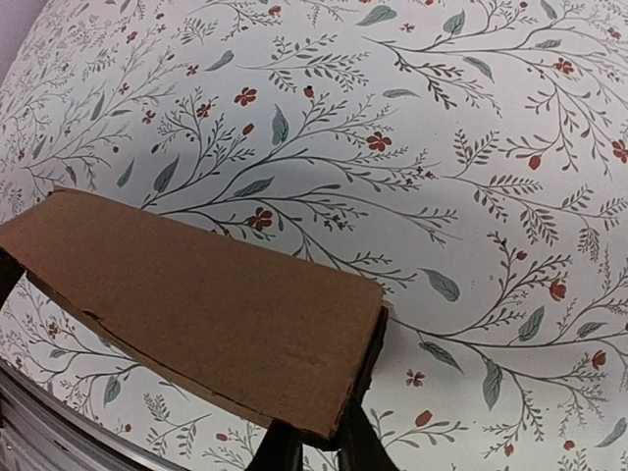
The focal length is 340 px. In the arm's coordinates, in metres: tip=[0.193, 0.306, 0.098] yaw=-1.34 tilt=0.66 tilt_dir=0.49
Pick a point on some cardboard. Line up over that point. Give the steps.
Cardboard: pixel (262, 331)
Spot straight below the gripper: (350, 357)
Offset right in the picture ≈ -0.014 m
Offset up in the picture ≈ 0.025 m
Picture right, in the arm's axes = (cos(yaw), sin(yaw)) = (cos(-1.34), sin(-1.34)) = (0.229, -0.973)
Picture up, in the arm's axes = (-sin(yaw), cos(yaw)) = (0.973, 0.229)
Move = offset right · picture right + offset up · picture up = -0.014 · (0.229, -0.973) + 0.025 · (0.973, 0.229) = (0.021, 0.019) m
Target = tip + move = (0.193, 0.306) + (0.021, 0.019) = (0.214, 0.325) m
Length of the move = √(0.021² + 0.019²) = 0.028 m
Lined up already (within 0.02 m)? 0.028 ≥ 0.02, so no
